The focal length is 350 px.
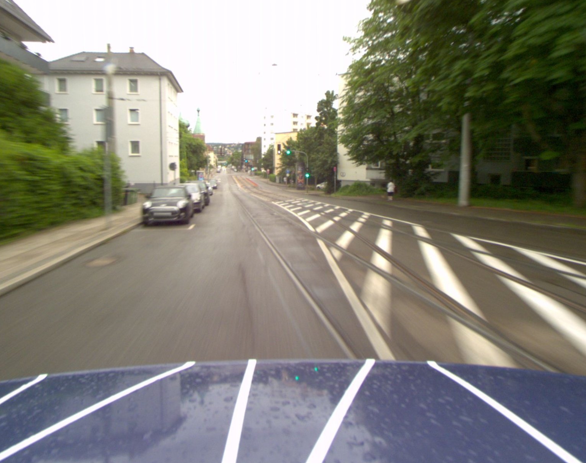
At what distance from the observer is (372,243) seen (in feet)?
31.9

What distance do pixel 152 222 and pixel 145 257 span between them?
14.6 feet

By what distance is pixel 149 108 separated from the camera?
1322 inches

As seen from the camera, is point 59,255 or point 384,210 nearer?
point 59,255

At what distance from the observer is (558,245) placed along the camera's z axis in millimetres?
10215

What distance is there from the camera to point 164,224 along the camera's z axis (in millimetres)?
11721

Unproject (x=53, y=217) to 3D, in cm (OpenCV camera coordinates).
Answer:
(-776, -44, 1050)

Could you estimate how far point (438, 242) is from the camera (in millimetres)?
9955

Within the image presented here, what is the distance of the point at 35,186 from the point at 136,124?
28.1 metres

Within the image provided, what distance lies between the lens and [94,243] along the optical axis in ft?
28.3

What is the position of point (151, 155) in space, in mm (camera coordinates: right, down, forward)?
(-15065, -7910, 34697)

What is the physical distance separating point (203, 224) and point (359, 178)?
1174 inches

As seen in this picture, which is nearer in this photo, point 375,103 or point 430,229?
point 430,229

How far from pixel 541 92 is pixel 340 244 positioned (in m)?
13.1

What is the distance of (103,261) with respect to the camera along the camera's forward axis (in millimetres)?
7193

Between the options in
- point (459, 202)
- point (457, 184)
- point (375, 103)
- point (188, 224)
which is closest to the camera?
point (188, 224)

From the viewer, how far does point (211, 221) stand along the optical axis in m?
14.3

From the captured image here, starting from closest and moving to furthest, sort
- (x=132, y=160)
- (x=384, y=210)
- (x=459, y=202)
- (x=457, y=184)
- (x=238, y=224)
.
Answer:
1. (x=238, y=224)
2. (x=384, y=210)
3. (x=459, y=202)
4. (x=457, y=184)
5. (x=132, y=160)

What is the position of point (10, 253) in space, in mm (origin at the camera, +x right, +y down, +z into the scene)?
(-6265, 522, 7175)

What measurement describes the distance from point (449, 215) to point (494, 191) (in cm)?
939

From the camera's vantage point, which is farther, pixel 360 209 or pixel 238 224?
pixel 360 209

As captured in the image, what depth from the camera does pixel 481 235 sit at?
11.7m

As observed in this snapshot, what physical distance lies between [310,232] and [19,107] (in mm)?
13167
